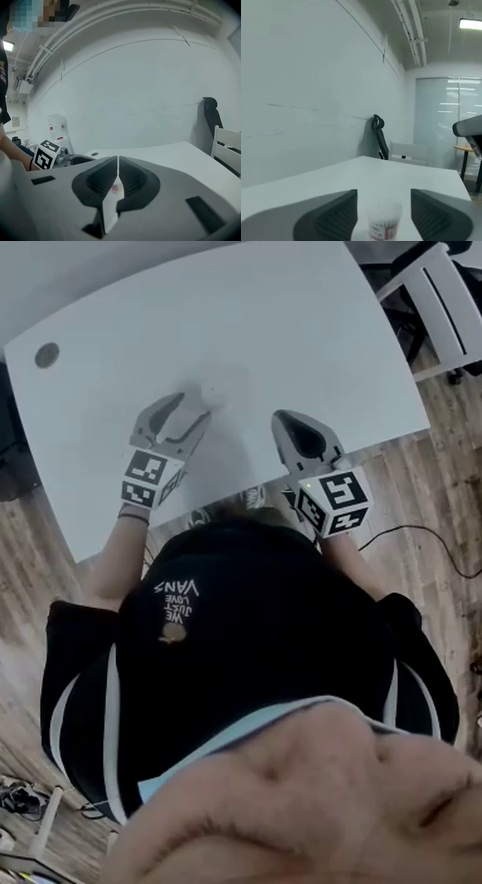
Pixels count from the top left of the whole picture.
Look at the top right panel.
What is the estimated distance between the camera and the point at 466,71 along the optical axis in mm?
1833

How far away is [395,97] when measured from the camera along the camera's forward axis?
208.7 centimetres

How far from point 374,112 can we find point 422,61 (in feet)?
7.615

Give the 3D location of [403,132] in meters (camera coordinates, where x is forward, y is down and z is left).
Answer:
(2.549, 0.300, -1.060)

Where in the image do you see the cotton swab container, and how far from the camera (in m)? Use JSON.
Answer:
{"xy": [383, 223], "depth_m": 0.100}

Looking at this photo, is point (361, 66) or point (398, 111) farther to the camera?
point (398, 111)

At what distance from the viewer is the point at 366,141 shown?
1.251 meters

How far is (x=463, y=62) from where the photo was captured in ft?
6.200

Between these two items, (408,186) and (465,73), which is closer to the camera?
(408,186)

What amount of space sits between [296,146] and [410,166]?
687 mm

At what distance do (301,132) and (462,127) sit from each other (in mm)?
774

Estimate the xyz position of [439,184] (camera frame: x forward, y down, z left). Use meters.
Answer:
(0.279, 0.231, -0.278)

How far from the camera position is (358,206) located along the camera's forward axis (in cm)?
22.3

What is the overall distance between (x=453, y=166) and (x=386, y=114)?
2101 mm

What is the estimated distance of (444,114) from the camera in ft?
6.858

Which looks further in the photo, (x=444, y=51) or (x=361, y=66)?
(x=444, y=51)

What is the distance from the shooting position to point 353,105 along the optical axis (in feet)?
3.566

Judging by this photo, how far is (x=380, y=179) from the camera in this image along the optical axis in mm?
378
